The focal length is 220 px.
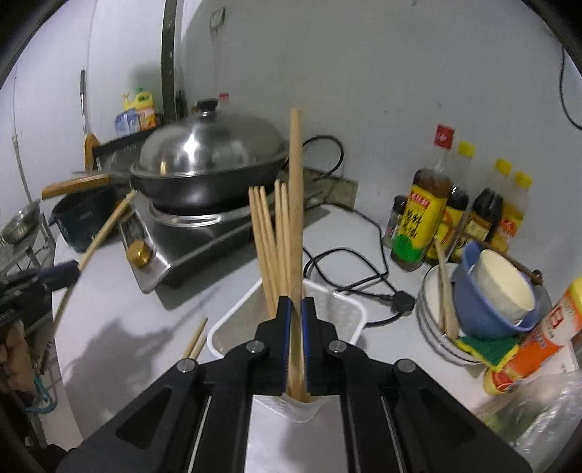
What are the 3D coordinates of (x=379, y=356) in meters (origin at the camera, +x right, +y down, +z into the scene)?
(0.111, 0.147, 0.250)

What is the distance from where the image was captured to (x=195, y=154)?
28.7cm

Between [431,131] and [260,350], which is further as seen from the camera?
[431,131]

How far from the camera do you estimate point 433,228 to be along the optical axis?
31.9 cm

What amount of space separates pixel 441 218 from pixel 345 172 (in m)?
0.27

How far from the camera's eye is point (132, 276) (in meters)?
0.34

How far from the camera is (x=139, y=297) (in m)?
0.30

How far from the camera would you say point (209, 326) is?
279 mm

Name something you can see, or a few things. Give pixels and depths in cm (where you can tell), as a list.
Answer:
- white basket [358,316]: 17.6 cm
- single chopstick [295,203]

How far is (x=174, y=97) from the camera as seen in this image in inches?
29.14

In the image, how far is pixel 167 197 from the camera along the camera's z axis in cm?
29.6

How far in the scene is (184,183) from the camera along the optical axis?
27.6cm

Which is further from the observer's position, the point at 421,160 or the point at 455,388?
the point at 421,160

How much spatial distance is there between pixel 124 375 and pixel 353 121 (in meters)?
0.63

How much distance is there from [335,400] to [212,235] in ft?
0.90

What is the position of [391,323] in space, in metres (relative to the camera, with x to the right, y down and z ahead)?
(0.143, 0.117, 0.290)

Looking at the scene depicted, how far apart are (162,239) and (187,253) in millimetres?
68

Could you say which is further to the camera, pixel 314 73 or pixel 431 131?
pixel 314 73
